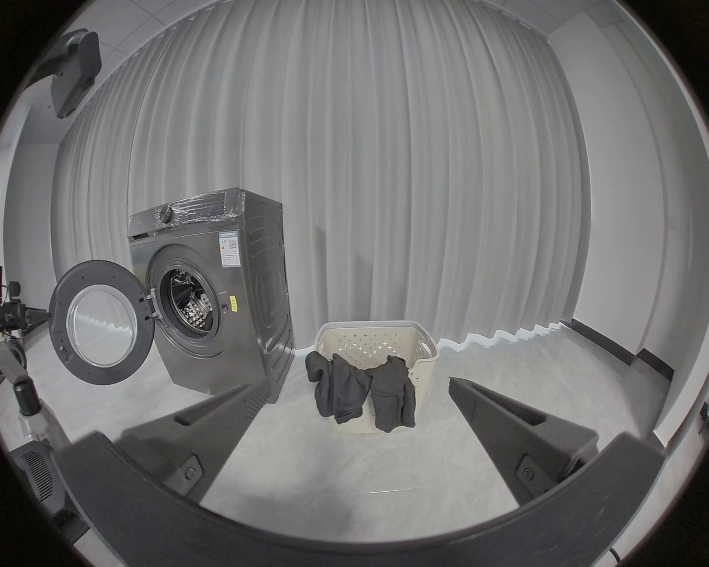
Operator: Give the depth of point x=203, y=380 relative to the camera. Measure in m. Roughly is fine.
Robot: It's about 0.67 meters away.
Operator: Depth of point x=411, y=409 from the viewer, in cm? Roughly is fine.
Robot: Approximately 48 centimeters.
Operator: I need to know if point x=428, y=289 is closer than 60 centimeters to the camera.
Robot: no
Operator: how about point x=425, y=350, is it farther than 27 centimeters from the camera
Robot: yes
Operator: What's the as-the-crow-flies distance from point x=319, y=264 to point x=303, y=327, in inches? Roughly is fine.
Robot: Just about 15 inches.
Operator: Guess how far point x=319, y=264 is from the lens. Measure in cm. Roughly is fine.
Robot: Approximately 101 centimeters.
